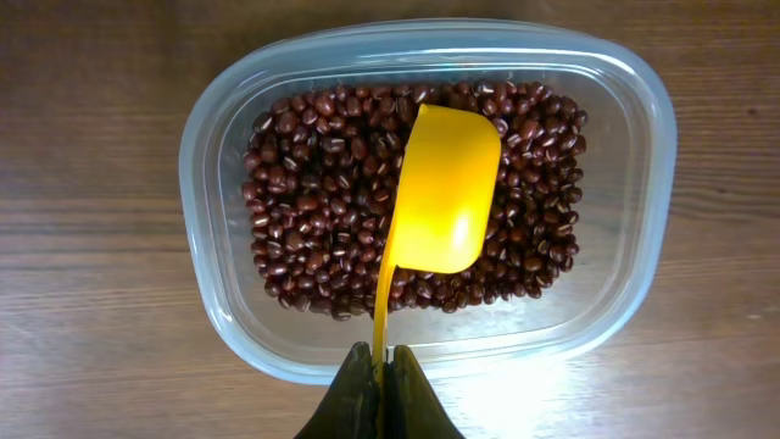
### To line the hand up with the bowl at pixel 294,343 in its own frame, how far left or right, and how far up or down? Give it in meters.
Move the gripper 0.05 m to the left and 0.08 m down.

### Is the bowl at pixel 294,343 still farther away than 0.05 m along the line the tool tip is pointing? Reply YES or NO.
YES.

